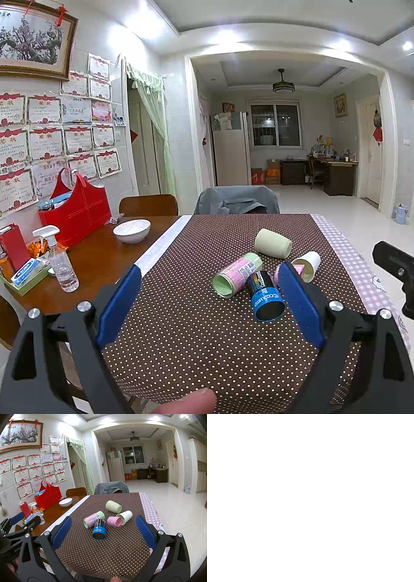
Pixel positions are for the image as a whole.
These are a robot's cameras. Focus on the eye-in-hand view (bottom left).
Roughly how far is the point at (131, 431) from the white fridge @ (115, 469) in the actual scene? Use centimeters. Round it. 225 cm
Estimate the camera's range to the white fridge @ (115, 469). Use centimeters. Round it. 391 cm
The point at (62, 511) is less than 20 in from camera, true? No
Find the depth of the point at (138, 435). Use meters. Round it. 3.30 m
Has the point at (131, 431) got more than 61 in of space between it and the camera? Yes
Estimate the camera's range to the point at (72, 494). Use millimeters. 1293 mm
